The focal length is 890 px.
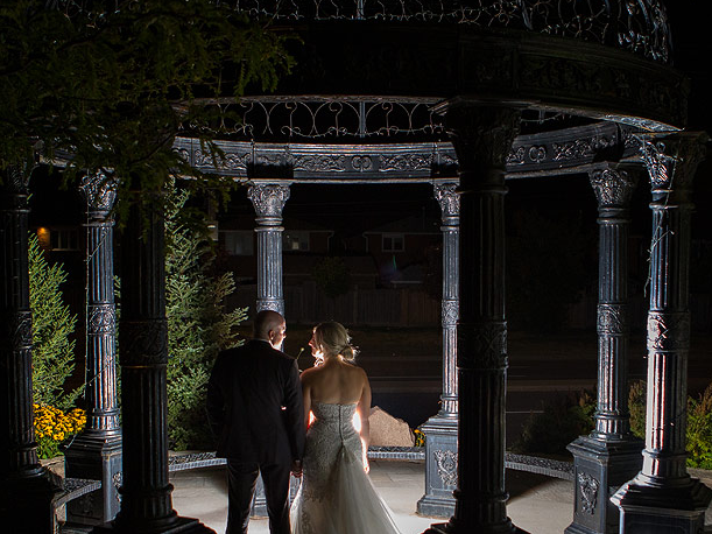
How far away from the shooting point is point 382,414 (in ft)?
38.8

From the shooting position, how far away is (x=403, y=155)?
9217 mm

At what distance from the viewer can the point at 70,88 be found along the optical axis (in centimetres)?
319

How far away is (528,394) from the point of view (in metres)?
18.7

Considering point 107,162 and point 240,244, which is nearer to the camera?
point 107,162

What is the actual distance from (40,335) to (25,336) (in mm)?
5700

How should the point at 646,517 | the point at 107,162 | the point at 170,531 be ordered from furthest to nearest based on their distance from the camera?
the point at 646,517
the point at 170,531
the point at 107,162

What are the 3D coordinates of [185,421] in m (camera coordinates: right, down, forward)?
(-2.30, 2.10, 12.03)

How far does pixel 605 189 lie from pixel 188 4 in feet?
16.9

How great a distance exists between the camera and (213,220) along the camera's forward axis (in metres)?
4.19

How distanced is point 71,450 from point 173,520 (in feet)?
11.8

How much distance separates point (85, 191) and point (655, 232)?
468 centimetres

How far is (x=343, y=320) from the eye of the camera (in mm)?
36983

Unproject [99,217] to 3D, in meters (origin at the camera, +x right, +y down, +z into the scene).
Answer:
(-2.26, -0.43, 7.95)

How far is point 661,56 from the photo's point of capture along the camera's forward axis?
19.5ft

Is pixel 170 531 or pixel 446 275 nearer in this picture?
pixel 170 531

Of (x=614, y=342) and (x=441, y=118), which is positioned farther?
(x=614, y=342)

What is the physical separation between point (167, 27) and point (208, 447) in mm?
9561

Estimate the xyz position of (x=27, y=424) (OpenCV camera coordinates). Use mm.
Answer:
(-2301, 1109, 6239)

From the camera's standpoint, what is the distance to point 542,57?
4.75 m

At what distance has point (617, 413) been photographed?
24.8 ft

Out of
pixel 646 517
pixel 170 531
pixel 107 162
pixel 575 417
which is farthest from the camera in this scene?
pixel 575 417

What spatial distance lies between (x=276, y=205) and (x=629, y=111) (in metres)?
4.50
